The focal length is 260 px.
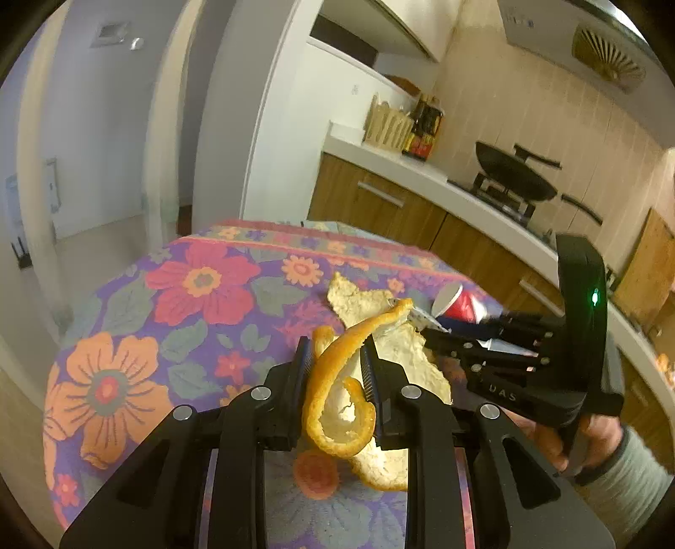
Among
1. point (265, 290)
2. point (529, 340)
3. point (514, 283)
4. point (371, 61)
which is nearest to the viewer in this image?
point (529, 340)

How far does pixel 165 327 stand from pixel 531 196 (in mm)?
919

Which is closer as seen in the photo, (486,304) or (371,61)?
(486,304)

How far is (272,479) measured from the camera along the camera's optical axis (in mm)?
128

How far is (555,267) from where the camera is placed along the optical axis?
0.417 metres

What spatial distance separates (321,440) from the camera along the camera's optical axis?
77mm

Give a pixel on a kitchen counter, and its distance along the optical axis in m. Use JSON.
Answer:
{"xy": [422, 173], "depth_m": 0.559}

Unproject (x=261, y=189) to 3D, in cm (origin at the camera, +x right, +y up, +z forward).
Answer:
(-19.7, 23.1, 62.3)

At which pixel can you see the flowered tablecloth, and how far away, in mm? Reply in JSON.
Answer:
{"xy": [203, 286], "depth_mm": 247}

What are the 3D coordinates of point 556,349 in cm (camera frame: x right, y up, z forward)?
(16.1, -5.2, 13.6)

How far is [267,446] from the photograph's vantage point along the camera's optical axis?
0.064 m

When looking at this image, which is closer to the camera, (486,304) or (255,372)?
(255,372)

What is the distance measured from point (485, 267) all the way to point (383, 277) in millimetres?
348

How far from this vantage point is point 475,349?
0.171 m

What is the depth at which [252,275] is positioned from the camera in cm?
28.2

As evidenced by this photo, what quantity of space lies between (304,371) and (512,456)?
3.09 inches

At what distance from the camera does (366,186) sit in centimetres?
66.8

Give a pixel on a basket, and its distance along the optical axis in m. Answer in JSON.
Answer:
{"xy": [388, 126], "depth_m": 0.726}

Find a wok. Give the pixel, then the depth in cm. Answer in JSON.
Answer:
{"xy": [515, 177], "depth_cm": 59.1}

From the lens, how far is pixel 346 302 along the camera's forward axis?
0.269 m

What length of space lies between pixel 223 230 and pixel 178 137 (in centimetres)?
59.9
